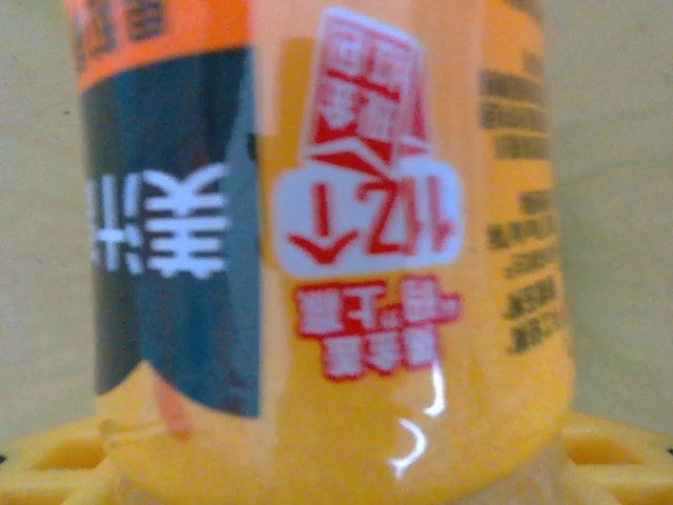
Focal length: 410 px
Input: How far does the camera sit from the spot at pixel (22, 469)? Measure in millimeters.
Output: The spot at pixel (22, 469) sits 60 millimeters from the camera.
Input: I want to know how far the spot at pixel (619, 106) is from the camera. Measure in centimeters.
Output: The spot at pixel (619, 106) is at a depth of 13.6 centimeters.
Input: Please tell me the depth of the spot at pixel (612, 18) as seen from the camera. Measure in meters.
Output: The spot at pixel (612, 18) appears at a camera distance of 0.126 meters.
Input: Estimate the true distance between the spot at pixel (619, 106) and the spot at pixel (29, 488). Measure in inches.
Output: The segment joining the spot at pixel (619, 106) and the spot at pixel (29, 488) has a length of 7.1 inches.
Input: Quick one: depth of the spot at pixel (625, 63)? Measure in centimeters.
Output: Measured from the camera, the spot at pixel (625, 63) is 13.0 centimeters away.
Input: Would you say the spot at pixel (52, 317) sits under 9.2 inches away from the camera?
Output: no
